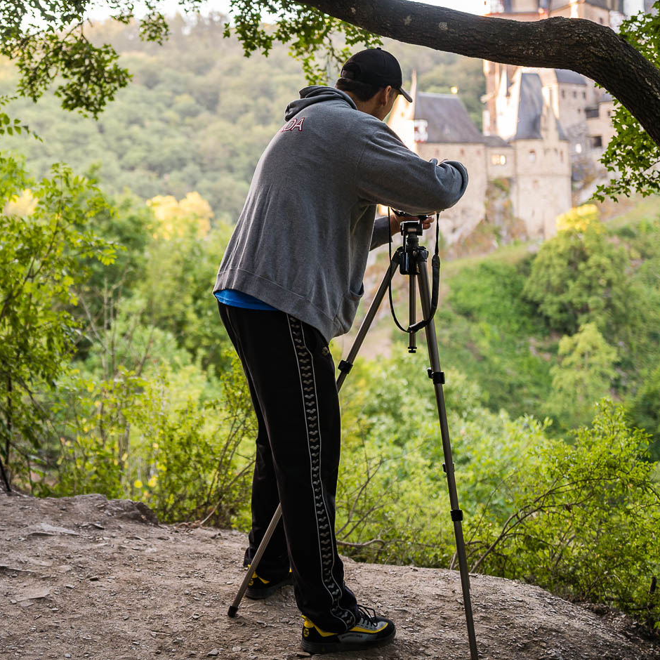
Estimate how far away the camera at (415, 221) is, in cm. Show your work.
Opposite edges: (391, 215), (433, 219)
Real size ≈ 14.2 cm
Apparent size = √((433 - 391)² + (219 - 215)²) = 42 px
Focal length ≈ 790 px
Distance = focal length · real size / apparent size = 790 · 14.2 / 42 = 267.1 cm
